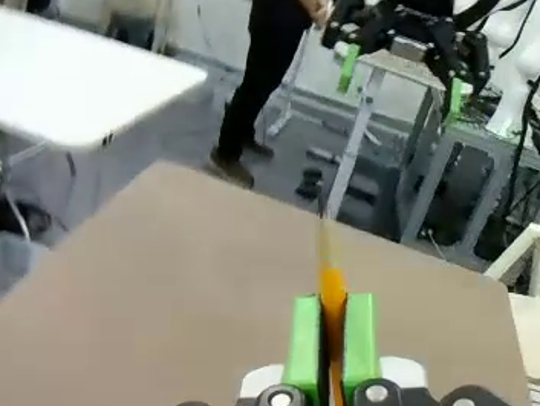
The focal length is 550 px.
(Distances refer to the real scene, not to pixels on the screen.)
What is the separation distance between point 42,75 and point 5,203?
3.625ft

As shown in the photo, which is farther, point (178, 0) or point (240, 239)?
point (178, 0)

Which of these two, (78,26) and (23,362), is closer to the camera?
(23,362)

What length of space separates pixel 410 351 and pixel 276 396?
567mm

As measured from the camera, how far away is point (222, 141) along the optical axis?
116.00 inches

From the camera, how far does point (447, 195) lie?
9.197 ft

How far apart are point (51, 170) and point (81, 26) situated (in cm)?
261.8

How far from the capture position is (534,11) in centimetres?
202.0

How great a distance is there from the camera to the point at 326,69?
13.682 ft

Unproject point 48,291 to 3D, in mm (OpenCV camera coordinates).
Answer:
(-242, 96, 567)

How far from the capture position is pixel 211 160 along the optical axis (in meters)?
3.025

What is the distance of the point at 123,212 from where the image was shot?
0.736m

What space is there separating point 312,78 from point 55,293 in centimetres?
384.7

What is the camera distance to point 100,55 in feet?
4.140

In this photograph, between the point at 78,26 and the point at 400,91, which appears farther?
the point at 78,26

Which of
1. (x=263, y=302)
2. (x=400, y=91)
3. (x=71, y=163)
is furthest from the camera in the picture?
(x=400, y=91)

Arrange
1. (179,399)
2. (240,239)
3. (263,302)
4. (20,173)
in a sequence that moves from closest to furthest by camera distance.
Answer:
1. (179,399)
2. (263,302)
3. (240,239)
4. (20,173)

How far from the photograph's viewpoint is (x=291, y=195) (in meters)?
2.938

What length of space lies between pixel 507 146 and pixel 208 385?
1.950 m

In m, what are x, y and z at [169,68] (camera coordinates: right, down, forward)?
(-0.251, -0.325, 1.318)

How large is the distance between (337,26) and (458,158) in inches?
98.95

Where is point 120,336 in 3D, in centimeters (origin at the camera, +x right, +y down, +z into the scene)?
(-15.5, 13.5, 54.5)

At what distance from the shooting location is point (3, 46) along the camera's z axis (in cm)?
115.8
